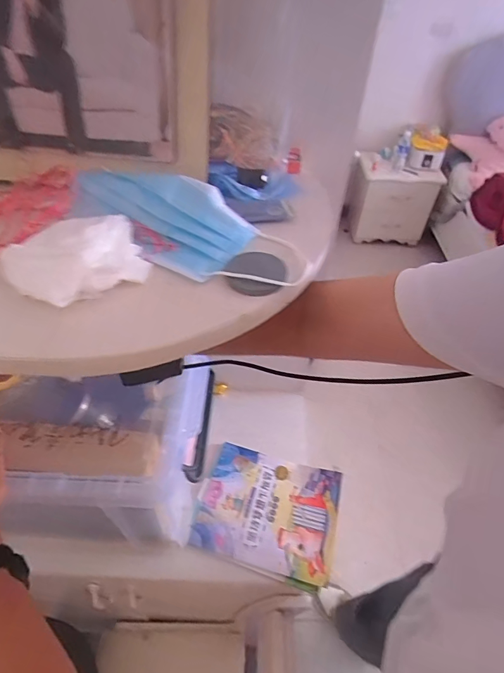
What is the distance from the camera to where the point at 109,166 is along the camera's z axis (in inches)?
14.13

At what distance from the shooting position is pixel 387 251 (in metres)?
2.388

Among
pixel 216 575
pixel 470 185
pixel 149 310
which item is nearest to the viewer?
pixel 149 310

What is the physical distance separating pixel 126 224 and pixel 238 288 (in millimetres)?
110

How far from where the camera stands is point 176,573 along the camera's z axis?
56.1 cm

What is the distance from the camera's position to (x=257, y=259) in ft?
1.004

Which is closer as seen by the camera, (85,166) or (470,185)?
(85,166)

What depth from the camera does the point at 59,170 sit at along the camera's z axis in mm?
369

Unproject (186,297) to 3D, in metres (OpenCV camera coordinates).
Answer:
(-0.047, -0.028, 0.279)

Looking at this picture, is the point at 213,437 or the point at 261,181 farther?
the point at 213,437

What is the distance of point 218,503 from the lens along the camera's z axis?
611 mm

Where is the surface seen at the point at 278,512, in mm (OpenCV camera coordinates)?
(41, 275, 604)

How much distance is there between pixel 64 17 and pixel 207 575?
65.8 cm

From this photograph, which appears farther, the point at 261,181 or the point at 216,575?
the point at 216,575

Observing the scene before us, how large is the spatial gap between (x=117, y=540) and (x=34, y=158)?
513 millimetres

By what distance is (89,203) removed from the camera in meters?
0.340

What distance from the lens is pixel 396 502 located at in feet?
4.277

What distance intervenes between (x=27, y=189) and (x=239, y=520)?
1.701 feet

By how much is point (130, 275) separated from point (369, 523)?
4.245 feet

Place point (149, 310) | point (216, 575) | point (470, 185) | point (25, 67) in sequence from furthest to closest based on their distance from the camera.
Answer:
point (470, 185)
point (216, 575)
point (25, 67)
point (149, 310)

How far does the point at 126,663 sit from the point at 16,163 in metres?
0.913

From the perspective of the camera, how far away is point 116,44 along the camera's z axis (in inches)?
12.36

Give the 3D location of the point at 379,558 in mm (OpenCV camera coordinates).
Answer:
(407, 709, 1236)
